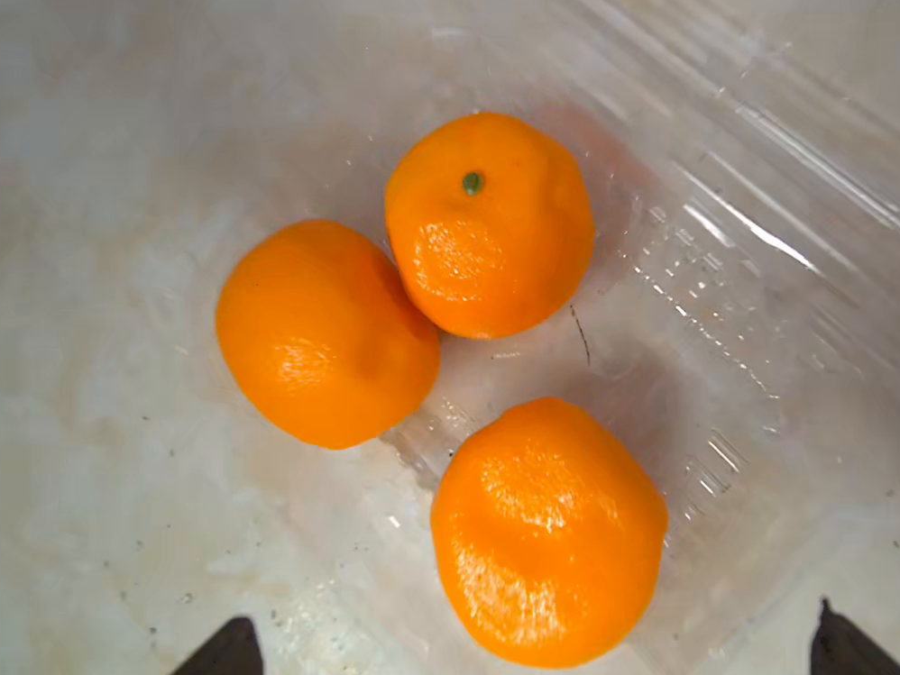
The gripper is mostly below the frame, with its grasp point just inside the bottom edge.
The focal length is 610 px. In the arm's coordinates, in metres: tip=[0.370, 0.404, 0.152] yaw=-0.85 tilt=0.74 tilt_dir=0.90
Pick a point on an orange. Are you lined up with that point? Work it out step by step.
Orange: pixel (547, 515)
Going straight down, the gripper lands at: (574, 584)
Gap right in the picture ~ -0.008 m
Gap up in the picture ~ 0.019 m
Picture right, in the arm's axes = (cos(yaw), sin(yaw)) = (cos(-0.85), sin(-0.85)) = (0.660, -0.751)
Picture up, in the arm's axes = (-sin(yaw), cos(yaw)) = (0.751, 0.660)
Move = gap right * picture right + gap up * picture up = -0.008 * (0.660, -0.751) + 0.019 * (0.751, 0.660) = (0.009, 0.019) m
Goal = tip + move = (0.370, 0.404) + (0.009, 0.019) = (0.379, 0.423) m
Length of the move = sqrt(0.009**2 + 0.019**2) = 0.021 m
Lined up (within 0.02 m)? 0.021 >= 0.02, so no
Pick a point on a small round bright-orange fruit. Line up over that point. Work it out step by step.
Small round bright-orange fruit: pixel (331, 354)
Going straight down, the gripper lands at: (574, 584)
Gap right in the picture ~ -0.077 m
Gap up in the picture ~ 0.064 m
Picture right, in the arm's axes = (cos(yaw), sin(yaw)) = (cos(-0.85), sin(-0.85)) = (0.660, -0.751)
Picture up, in the arm's axes = (-sin(yaw), cos(yaw)) = (0.751, 0.660)
Move = gap right * picture right + gap up * picture up = -0.077 * (0.660, -0.751) + 0.064 * (0.751, 0.660) = (-0.003, 0.100) m
Goal = tip + move = (0.370, 0.404) + (-0.003, 0.100) = (0.367, 0.504) m
Length of the move = sqrt((-0.003)**2 + 0.100**2) = 0.100 m
Lined up before moving (within 0.02 m)? 0.100 >= 0.02, so no
